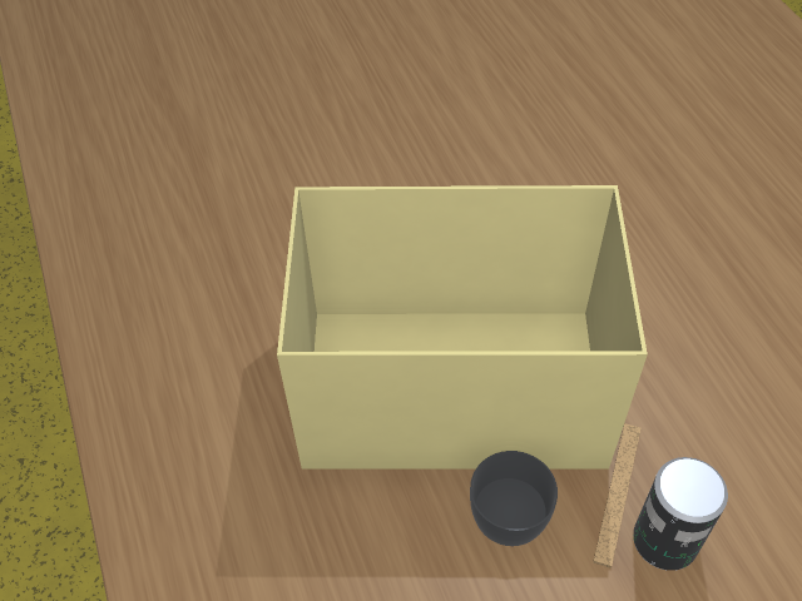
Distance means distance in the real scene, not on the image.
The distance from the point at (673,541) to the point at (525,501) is 0.16 meters.
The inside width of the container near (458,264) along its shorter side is 0.20 meters.
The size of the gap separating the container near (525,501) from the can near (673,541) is 0.08 meters.
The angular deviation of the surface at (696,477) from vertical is 90°.
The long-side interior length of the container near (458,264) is 0.32 meters.
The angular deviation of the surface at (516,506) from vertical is 90°.
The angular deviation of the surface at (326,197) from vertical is 0°.
